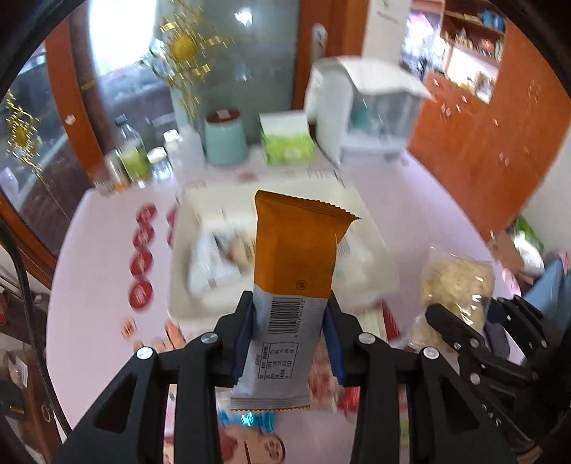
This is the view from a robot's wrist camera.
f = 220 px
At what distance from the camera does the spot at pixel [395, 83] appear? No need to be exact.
36 centimetres
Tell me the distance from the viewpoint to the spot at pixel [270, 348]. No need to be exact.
10 centimetres
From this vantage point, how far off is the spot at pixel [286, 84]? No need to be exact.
51 centimetres
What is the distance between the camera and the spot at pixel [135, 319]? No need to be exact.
30 centimetres
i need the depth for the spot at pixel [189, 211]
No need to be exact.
38 centimetres
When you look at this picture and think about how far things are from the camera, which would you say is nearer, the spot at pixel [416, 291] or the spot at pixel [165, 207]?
The spot at pixel [416, 291]
